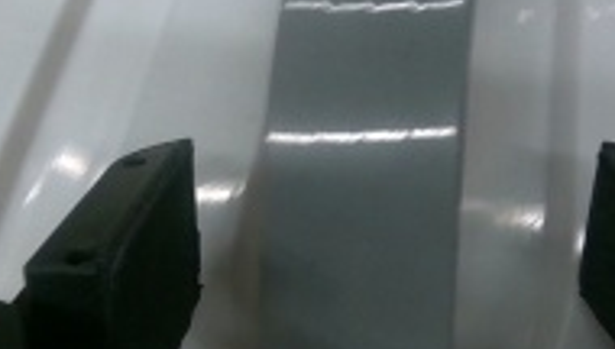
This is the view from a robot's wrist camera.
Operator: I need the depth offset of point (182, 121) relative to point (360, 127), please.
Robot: 1.9 inches
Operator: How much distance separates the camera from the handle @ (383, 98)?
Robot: 3.4 inches
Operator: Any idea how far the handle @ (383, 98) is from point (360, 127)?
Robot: 0.2 inches
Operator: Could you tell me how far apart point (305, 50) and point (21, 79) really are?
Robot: 3.1 inches
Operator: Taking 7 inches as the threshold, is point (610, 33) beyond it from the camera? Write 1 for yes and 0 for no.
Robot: 0
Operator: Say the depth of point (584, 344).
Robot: 4.5 inches
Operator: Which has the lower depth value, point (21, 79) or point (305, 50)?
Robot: point (305, 50)
